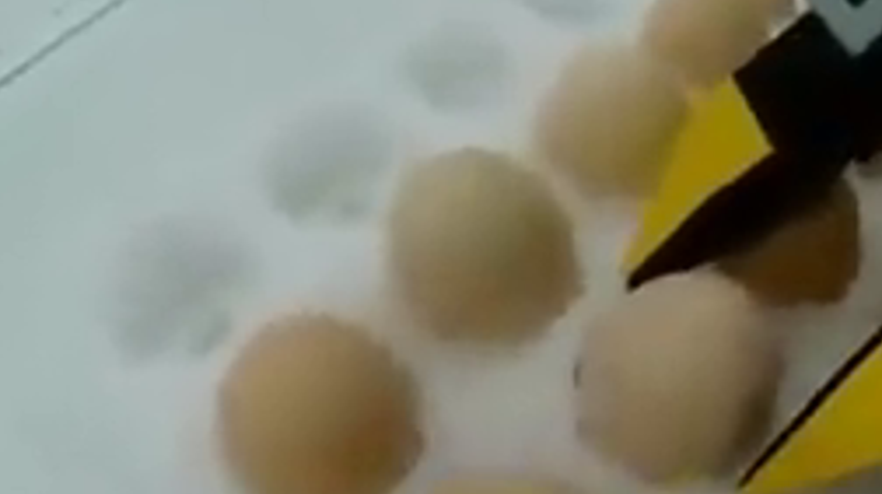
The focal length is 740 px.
The true width of the round tan egg at (316, 401) is 3.9 cm.
The round tan egg at (316, 401) appears at a camera distance of 13.3 cm.
